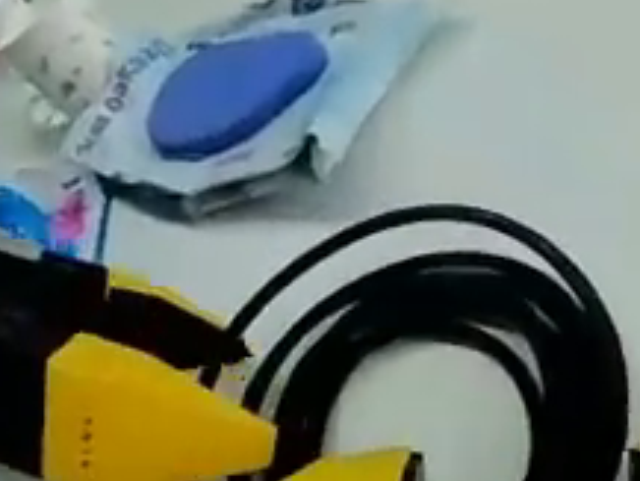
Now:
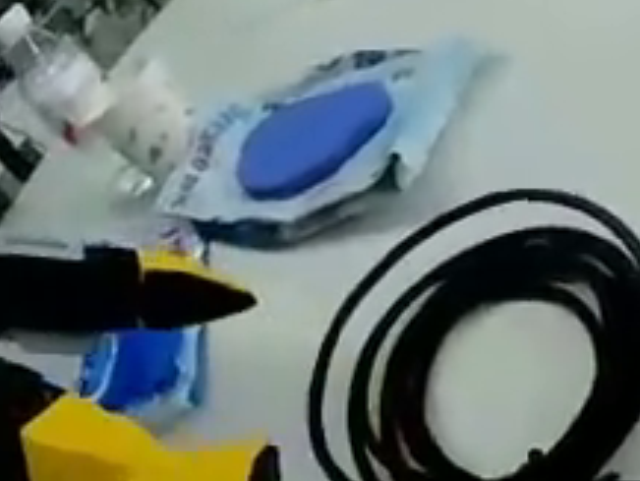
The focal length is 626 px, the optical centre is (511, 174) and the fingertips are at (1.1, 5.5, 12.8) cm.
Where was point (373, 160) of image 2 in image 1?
[290, 134]
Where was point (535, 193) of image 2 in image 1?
[469, 211]
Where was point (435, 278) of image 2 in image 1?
[345, 298]
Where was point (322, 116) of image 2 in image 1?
[248, 66]
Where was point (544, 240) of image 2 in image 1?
[475, 270]
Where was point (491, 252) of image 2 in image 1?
[413, 275]
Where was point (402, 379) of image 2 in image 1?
[296, 419]
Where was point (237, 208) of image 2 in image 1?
[141, 165]
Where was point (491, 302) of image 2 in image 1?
[407, 339]
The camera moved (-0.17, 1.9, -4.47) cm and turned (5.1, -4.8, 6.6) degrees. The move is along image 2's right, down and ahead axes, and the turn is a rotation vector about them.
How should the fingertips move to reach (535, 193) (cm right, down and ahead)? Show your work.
Match in image 1: (469, 211)
Lens distortion: small
Corrected for the turn = (469, 211) rotated by (-5.1, 4.8, -6.6) degrees = (529, 269)
Parallax in y = 269 − 193 = 76 px
Pixels from centre = 269 − 174 = 95 px
Depth = (focal length × move down − pixels from centre × move ahead) / parallax = (626 × 1.9 − 95 × (-4.47)) / 76 = (1189.4 − (-424.65)) / 76 = 1614.05 / 76 = 21.2 cm
Right of the camera = (x − centre x) × depth / focal length = (535 − 511) × 21.2 / 626 = 0.8 cm
Down from the camera = (y − centre y) × depth / focal length = (193 − 174) × 21.2 / 626 = 0.6 cm
From the fingertips = (right, down, depth) − fingertips = (0.8, 0.6, 21.2) − (1.1, 5.5, 12.8) = (-0.3, -4.9, 8.4) cm
Would the fingertips close on that exact spot? no
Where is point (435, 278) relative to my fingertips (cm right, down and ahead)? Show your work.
Match in image 1: (345, 298)
Lens distortion: small
Corrected for the turn = (345, 298) rotated by (-5.1, 4.8, -6.6) degrees = (415, 370)
Parallax in y = 370 − 278 = 92 px
Pixels from centre = 370 − 174 = 196 px
Depth = (focal length × move down − pixels from centre × move ahead) / parallax = (626 × 1.9 − 196 × (-4.47)) / 92 = (1189.4 − (-876.12)) / 92 = 2065.52 / 92 = 22.5 cm
Right of the camera = (x − centre x) × depth / focal length = (435 − 511) × 22.5 / 626 = -2.7 cm
Down from the camera = (y − centre y) × depth / focal length = (278 − 174) × 22.5 / 626 = 3.7 cm
From the fingertips = (right, down, depth) − fingertips = (-2.7, 3.7, 22.5) − (1.1, 5.5, 12.8) = (-3.8, -1.8, 9.7) cm
Would the fingertips close on that exact spot? no
